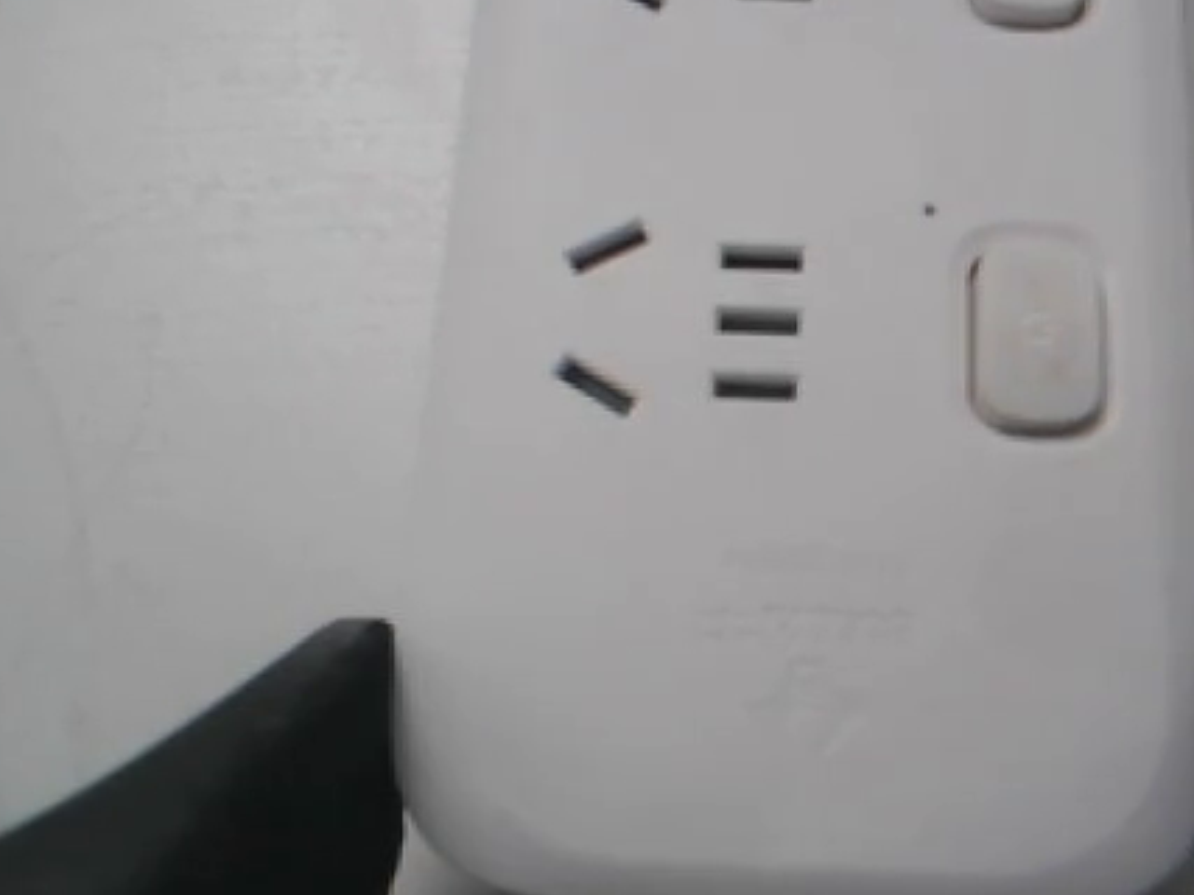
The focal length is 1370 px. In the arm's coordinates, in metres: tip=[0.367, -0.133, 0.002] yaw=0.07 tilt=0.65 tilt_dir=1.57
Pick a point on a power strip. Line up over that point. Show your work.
Power strip: pixel (806, 499)
Going straight down, the gripper lands at: (819, 775)
Error right in the picture ≈ -0.002 m
Error up in the picture ≈ 0.022 m
Picture right, in the arm's axes = (cos(yaw), sin(yaw)) = (cos(0.07), sin(0.07)) = (0.998, 0.070)
Picture up, in the arm's axes = (-sin(yaw), cos(yaw)) = (-0.070, 0.998)
Move = error right * picture right + error up * picture up = -0.002 * (0.998, 0.070) + 0.022 * (-0.070, 0.998) = (-0.004, 0.022) m
Goal = tip + move = (0.367, -0.133) + (-0.004, 0.022) = (0.363, -0.111) m
Length of the move = sqrt((-0.004)^2 + 0.022^2) = 0.022 m
Lined up before moving (within 0.02 m)? 0.022 >= 0.02, so no
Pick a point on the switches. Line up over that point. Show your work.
Switches: pixel (1033, 331)
Going straight down, the gripper lands at: (819, 775)
Error right in the picture ≈ 0.018 m
Error up in the picture ≈ 0.038 m
Picture right, in the arm's axes = (cos(yaw), sin(yaw)) = (cos(0.07), sin(0.07)) = (0.998, 0.070)
Picture up, in the arm's axes = (-sin(yaw), cos(yaw)) = (-0.070, 0.998)
Move = error right * picture right + error up * picture up = 0.018 * (0.998, 0.070) + 0.038 * (-0.070, 0.998) = (0.015, 0.039) m
Goal = tip + move = (0.367, -0.133) + (0.015, 0.039) = (0.382, -0.094) m
Length of the move = sqrt(0.015^2 + 0.039^2) = 0.042 m
Lined up before moving (within 0.02 m)? 0.042 >= 0.02, so no
